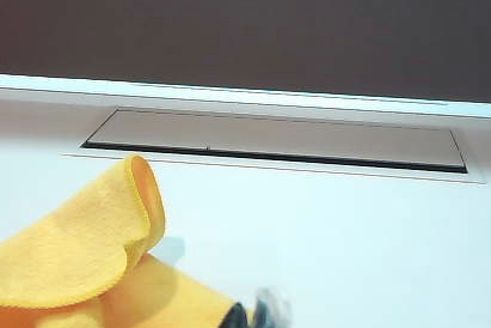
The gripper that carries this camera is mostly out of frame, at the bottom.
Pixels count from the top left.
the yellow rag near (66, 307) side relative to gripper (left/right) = left
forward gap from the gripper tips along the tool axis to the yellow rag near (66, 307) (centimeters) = 12.7
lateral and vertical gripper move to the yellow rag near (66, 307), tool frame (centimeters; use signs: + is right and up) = (-12.0, -16.5)
